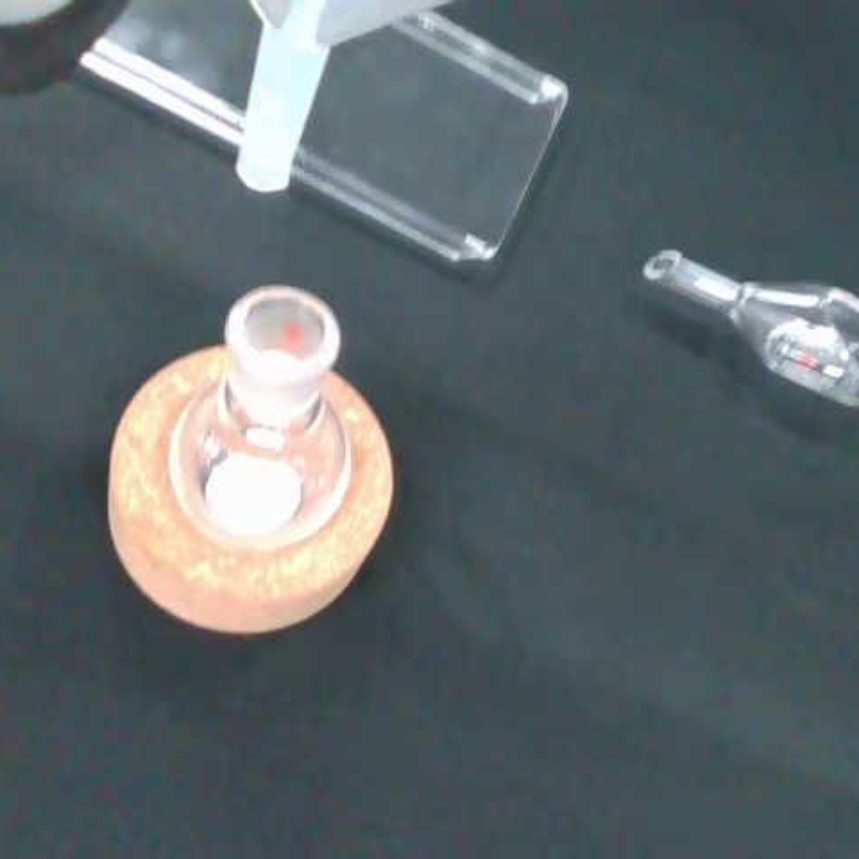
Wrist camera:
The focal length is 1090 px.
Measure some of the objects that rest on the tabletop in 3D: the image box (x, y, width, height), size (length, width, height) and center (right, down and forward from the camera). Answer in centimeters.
clear glass pear-shaped flask: [170, 286, 181, 263]; [4.7, 4.2, 8.7]; [-4.5, 0.6, 29.8] cm

